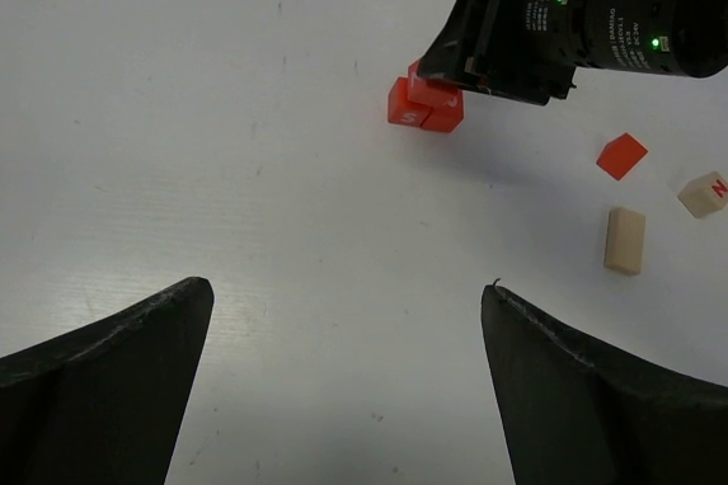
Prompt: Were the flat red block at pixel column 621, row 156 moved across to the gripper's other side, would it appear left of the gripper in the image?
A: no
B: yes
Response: B

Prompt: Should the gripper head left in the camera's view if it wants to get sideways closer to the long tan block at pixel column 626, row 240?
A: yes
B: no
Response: B

